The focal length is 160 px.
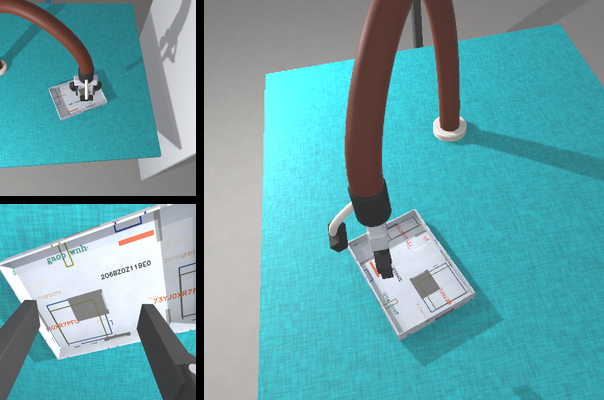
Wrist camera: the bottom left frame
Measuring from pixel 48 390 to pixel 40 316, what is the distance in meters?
0.217

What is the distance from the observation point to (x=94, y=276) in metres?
0.224

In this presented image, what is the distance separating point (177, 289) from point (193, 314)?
5.7 cm

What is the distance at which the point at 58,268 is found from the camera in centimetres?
21.8

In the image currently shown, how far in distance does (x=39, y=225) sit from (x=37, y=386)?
1.097ft

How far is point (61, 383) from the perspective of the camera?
1.166 ft

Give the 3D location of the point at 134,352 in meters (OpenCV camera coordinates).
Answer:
(0.068, 0.095, 0.307)

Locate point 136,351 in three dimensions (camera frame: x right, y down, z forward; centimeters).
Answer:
(7.3, 9.3, 30.6)

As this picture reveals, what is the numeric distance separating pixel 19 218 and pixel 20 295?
9.4 centimetres

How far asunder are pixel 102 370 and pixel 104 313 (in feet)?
0.475

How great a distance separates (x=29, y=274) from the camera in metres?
0.222

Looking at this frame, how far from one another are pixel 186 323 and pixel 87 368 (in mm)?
203

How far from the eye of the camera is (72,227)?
0.195 meters

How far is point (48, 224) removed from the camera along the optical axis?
0.193m

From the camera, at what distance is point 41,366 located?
32.6 centimetres

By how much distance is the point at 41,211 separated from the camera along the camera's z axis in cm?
18.6

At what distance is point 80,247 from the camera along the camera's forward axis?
204mm

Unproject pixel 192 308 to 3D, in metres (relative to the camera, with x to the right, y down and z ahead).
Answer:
(0.145, 0.010, 0.254)
